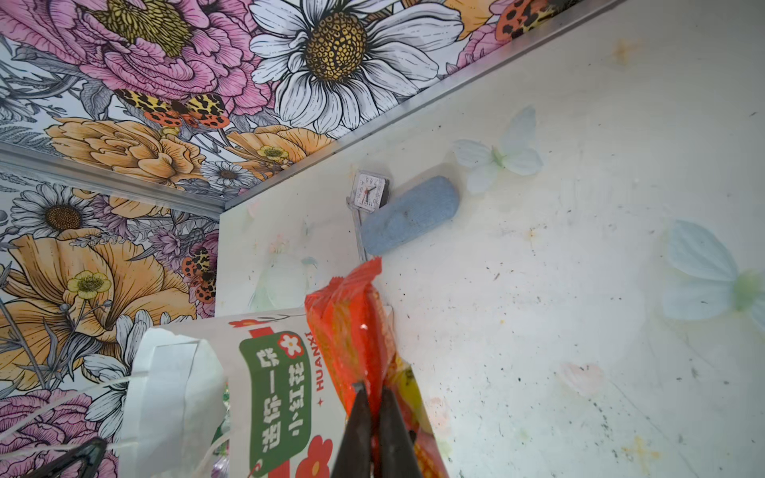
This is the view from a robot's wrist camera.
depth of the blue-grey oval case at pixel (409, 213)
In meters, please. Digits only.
0.372
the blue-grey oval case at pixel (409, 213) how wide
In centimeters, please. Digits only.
6.2
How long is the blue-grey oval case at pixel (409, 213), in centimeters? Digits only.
15.8
